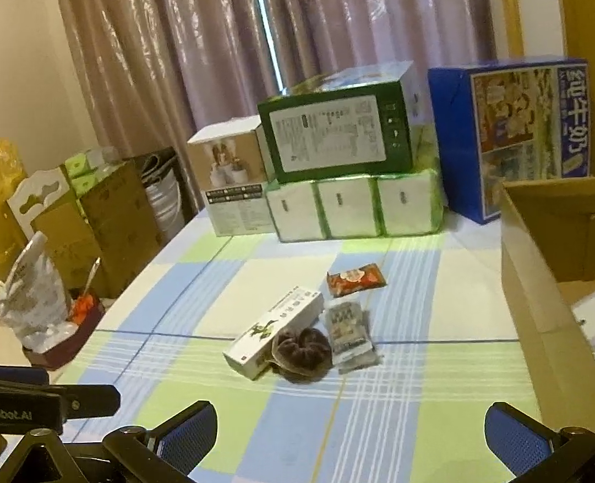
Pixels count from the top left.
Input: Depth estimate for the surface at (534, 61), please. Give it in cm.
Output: 50 centimeters
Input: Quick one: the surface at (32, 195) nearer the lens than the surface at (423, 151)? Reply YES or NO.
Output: NO
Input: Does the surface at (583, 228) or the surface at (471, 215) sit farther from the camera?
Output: the surface at (471, 215)
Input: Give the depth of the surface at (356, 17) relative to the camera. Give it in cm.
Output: 135 centimeters
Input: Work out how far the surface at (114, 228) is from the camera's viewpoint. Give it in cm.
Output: 132 centimeters
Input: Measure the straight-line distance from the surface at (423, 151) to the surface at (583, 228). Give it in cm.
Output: 29 centimeters
